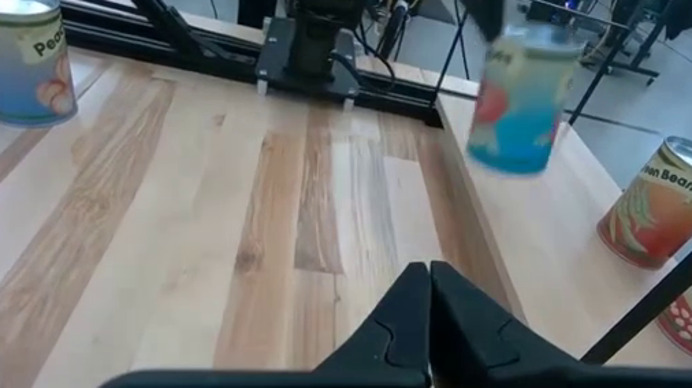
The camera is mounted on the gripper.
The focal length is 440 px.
**How far is it from the spot at (192, 155) over to the spot at (432, 198), in cm? Tell me briefly.**
About 23.9cm apart.

**Can you tell me whether the spot at (21, 174) or the spot at (432, 198) is closer to the camera? Tell me briefly.**
The spot at (21, 174).

**What distance is the spot at (605, 319) from the camera at, in cm? Answer in a sentence.**
The spot at (605, 319) sits about 31.5cm away.

**Where along the depth axis is the spot at (464, 0), counting from the camera, in cm? Tell me briefly.**
30.0cm or so.

**Checking: how far is the spot at (192, 155) from my camera right now, in cm? Tell me briefly.**
Roughly 42.7cm from the viewpoint.

**From the viewpoint of this shot, is the spot at (410, 170) under 97cm away?**
yes

**Work out how far the spot at (323, 312) is from the camera's viewpoint. Give it in cm. Answer in a sentence.**
I'd say 32.2cm.

